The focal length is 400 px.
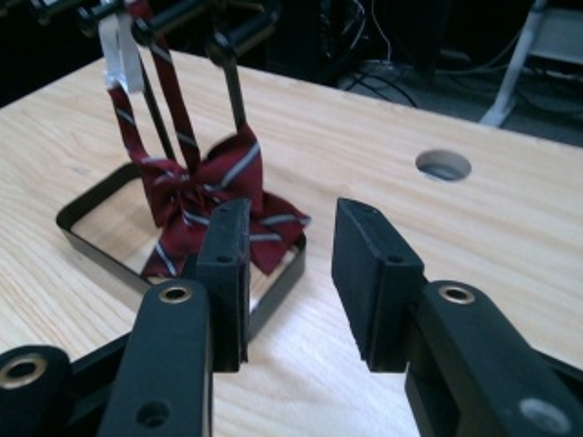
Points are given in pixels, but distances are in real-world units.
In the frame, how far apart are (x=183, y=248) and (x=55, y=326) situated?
108mm

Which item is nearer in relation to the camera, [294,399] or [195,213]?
[294,399]

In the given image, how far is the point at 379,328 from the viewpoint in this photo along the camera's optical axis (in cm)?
7.9

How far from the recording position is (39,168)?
1.369 ft

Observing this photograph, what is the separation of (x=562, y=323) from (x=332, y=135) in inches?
10.24

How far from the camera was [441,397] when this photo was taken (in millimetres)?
68

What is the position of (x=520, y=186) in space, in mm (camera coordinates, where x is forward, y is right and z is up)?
(361, 199, 28)

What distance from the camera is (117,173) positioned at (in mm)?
358

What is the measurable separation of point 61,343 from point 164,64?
8.02 inches

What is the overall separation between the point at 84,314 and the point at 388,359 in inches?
10.60

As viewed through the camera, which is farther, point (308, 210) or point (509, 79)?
point (509, 79)

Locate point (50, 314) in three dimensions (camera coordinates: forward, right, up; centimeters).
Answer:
(28.4, -18.2, -7.2)

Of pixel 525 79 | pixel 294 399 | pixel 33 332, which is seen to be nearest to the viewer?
pixel 294 399

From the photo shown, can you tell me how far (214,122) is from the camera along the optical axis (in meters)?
0.46

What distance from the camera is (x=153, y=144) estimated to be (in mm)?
439

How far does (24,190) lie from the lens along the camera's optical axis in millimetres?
391

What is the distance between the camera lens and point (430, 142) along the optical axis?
413mm
